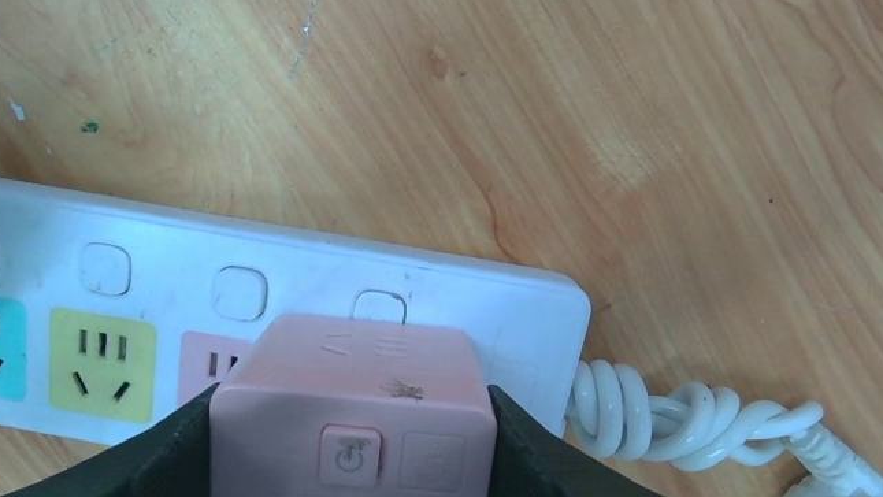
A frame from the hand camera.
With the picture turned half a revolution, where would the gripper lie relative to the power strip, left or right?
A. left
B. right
A.
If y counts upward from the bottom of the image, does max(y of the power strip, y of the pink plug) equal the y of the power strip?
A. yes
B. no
A.
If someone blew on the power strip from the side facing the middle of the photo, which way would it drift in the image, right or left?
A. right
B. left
B.
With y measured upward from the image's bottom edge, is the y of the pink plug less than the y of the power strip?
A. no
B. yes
B.
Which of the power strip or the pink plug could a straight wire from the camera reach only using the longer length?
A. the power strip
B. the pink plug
A.
